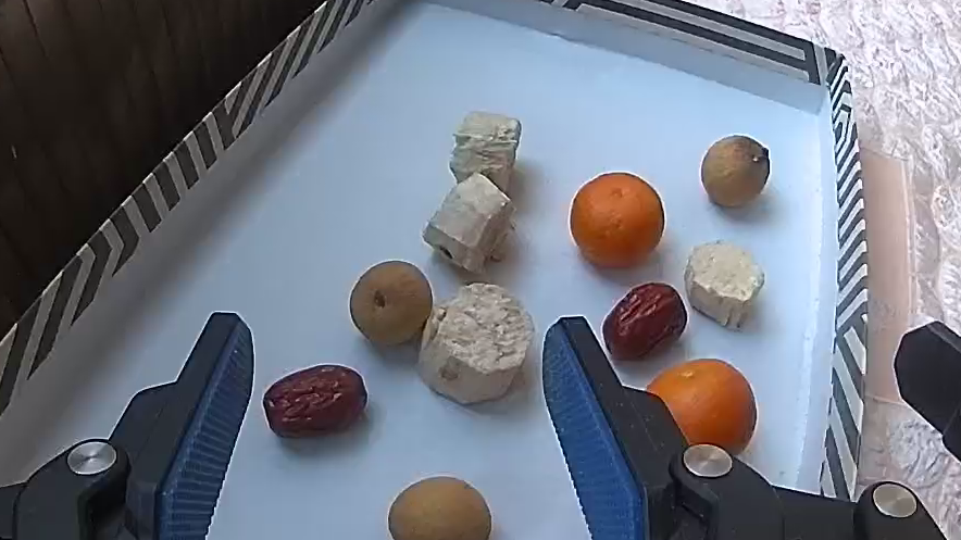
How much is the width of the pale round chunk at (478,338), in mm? 29 millimeters
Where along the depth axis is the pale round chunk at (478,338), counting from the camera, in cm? 17.8 centimeters
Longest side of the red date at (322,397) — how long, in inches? 1.1 inches
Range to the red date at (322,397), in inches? 6.7 inches
